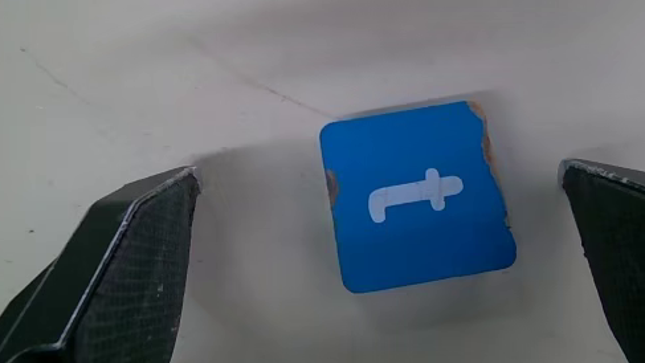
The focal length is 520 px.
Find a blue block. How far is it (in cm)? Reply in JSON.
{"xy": [417, 206], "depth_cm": 9.7}
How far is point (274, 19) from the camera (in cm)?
11.3
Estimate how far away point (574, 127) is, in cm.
10.8
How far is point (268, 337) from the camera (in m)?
0.099
